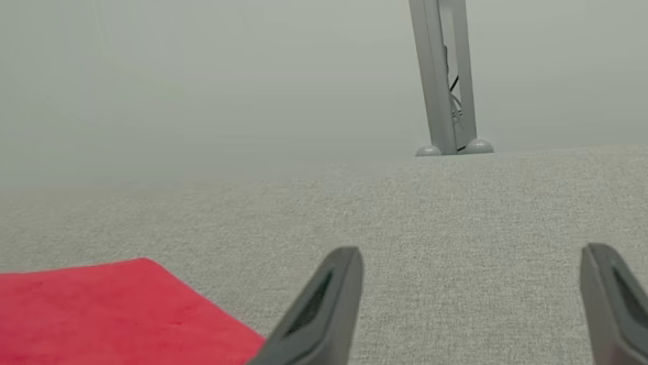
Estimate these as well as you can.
[INFO] farther one between pixel (476, 134) and pixel (249, 198): Pixel (476, 134)
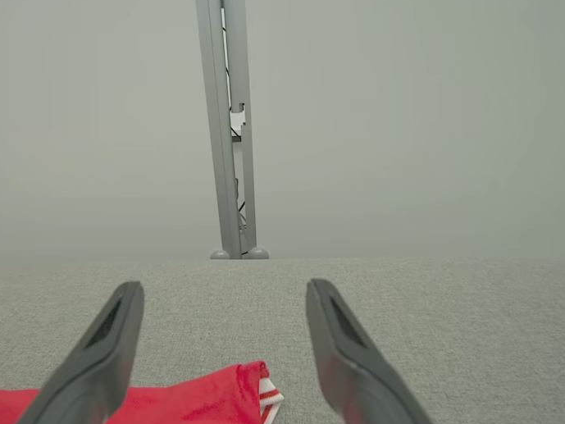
[INFO] farther one between pixel (212, 109) and pixel (255, 395): Pixel (212, 109)
